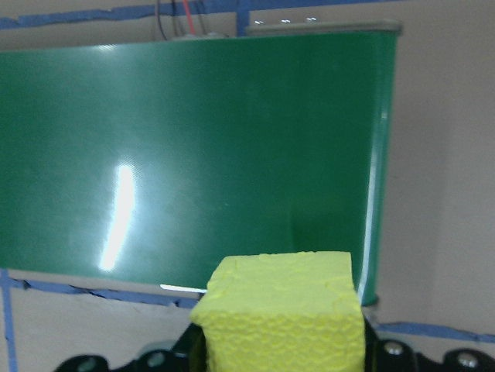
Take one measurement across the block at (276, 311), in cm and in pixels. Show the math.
Physical span ≈ 5.9 cm
Edge pixels: (191, 311), (361, 311)
Span in pixels = 361 - 191 = 170 px
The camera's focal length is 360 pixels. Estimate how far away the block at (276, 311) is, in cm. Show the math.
Distance from the camera = focal length * physical span / span in pixels = 360 * 5.9 / 170 = 12.5 cm
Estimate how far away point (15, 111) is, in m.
0.23
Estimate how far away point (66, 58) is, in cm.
22.0
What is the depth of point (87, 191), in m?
0.23
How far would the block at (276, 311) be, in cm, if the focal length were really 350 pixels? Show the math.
Distance from the camera = focal length * physical span / span in pixels = 350 * 5.9 / 170 = 12.1 cm
